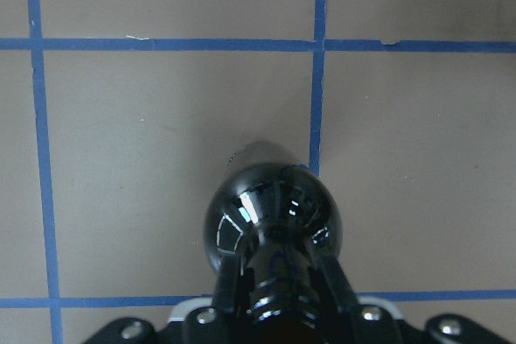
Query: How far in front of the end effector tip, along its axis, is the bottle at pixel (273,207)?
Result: 0.038 m
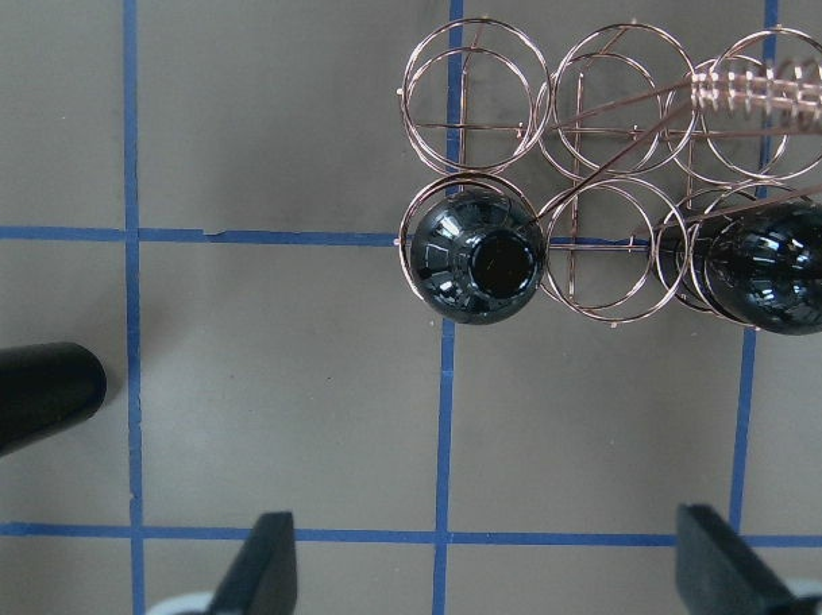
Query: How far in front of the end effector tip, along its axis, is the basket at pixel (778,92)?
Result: 0.010 m
